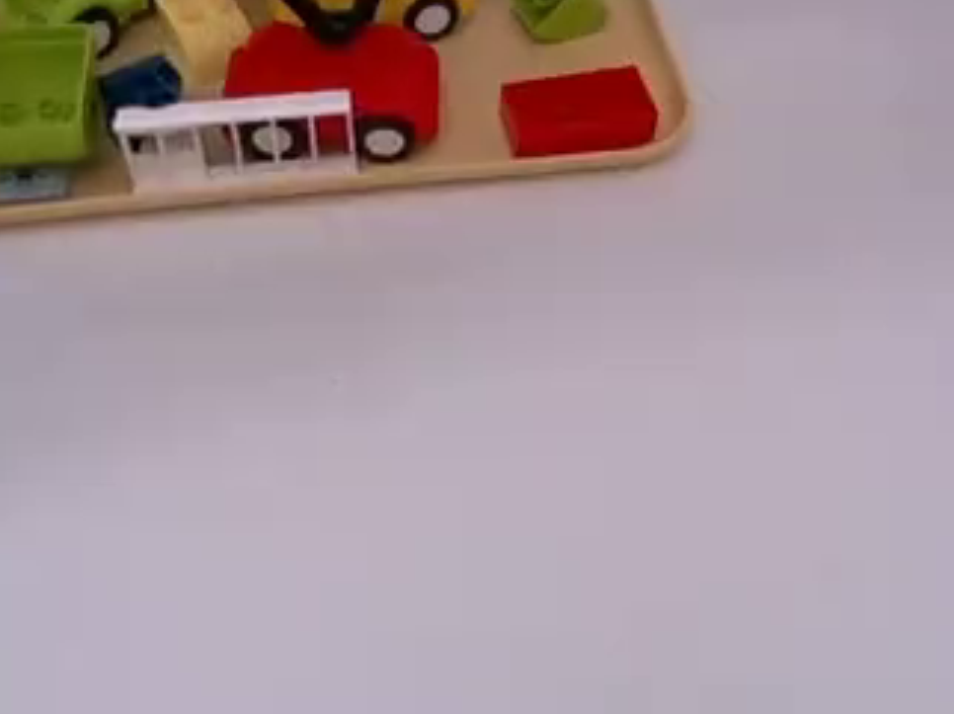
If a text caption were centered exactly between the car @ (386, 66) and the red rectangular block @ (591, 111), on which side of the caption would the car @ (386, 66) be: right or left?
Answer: left
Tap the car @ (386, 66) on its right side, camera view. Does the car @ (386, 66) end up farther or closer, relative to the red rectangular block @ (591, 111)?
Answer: farther
